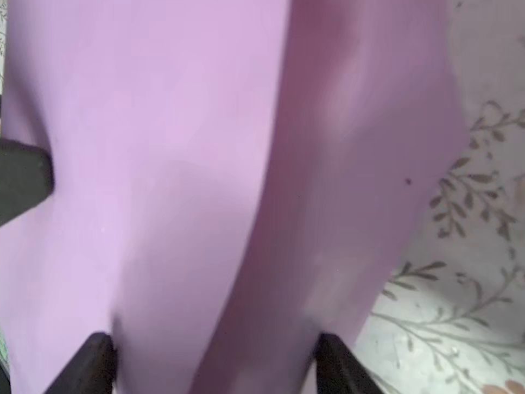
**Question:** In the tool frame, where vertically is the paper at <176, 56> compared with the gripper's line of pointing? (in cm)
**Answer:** up: 7.2 cm

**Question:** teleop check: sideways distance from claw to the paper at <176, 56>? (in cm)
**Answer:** left: 0.6 cm

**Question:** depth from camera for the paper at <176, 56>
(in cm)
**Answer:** 6.5 cm

